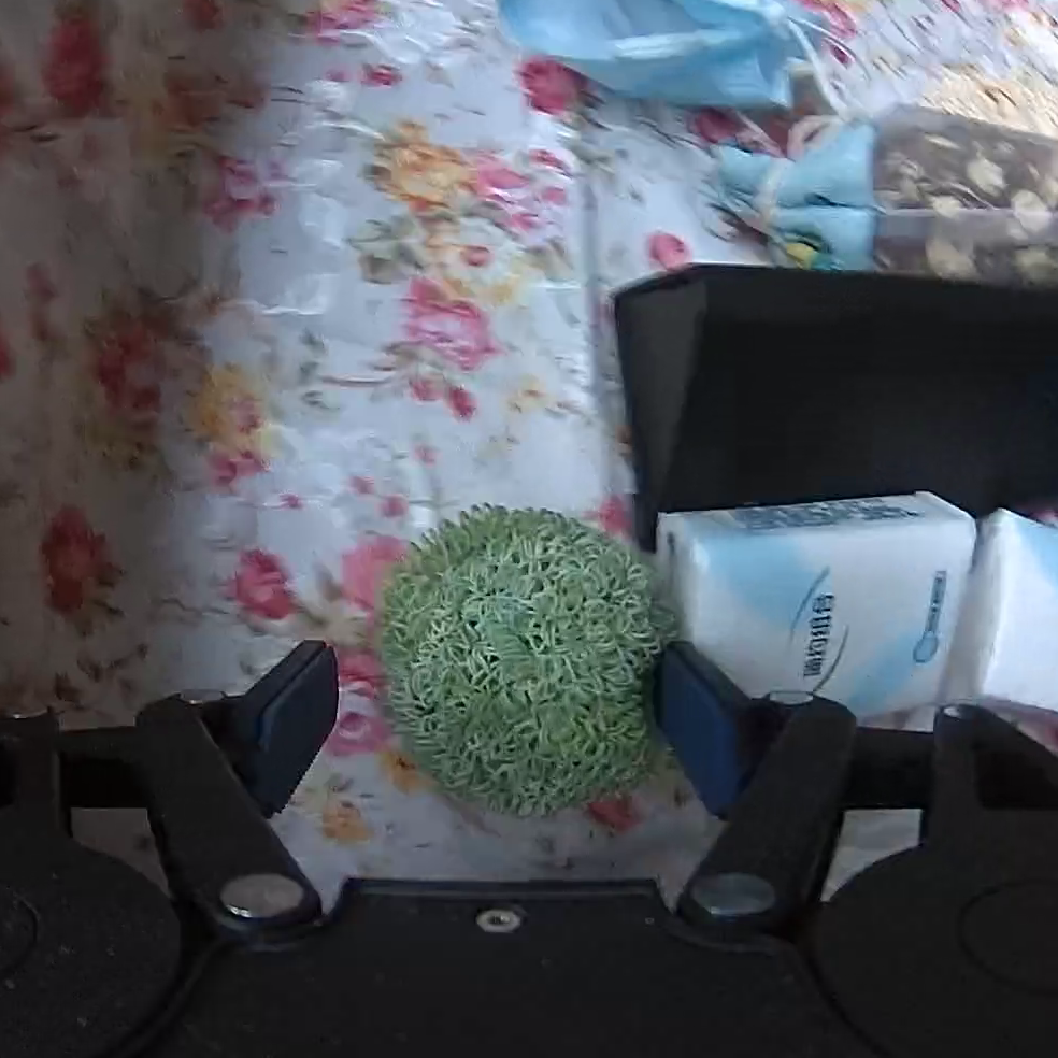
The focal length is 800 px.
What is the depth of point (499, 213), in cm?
20.8
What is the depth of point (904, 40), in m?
0.24
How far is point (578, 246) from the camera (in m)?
0.21
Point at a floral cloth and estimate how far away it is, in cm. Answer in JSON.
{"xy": [87, 224], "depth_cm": 15.9}
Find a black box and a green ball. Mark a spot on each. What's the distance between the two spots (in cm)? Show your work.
Black box: pixel (904, 385), depth ≈ 15.9 cm
Green ball: pixel (523, 659), depth ≈ 13.8 cm
Difference across the image ≈ 9.9 cm
Depth difference = 15.9 - 13.8 = 2.1 cm
Straight-line distance = sqrt(difference across the image^2 + depth difference^2) = sqrt(9.9^2 + 2.1^2) = 10.1 cm
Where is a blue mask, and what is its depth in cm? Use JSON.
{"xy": [646, 19], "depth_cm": 18.4}
